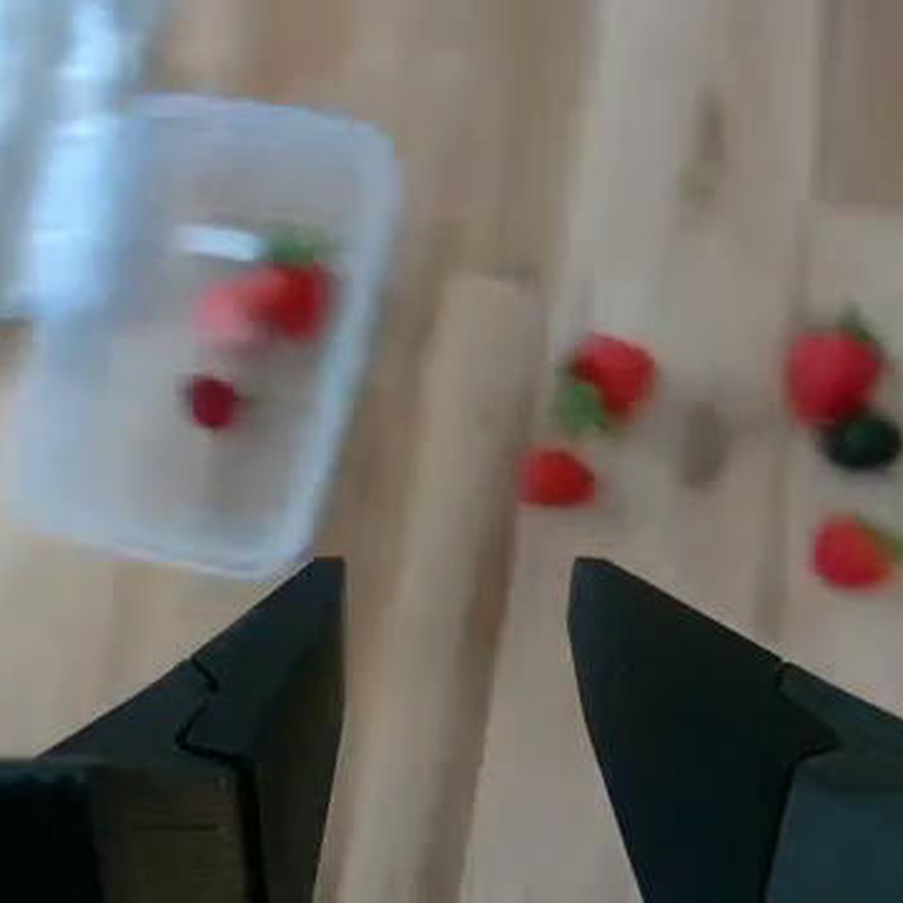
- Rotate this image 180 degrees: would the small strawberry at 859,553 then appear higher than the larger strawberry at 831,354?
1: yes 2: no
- 1
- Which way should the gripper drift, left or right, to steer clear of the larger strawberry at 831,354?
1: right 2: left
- 2
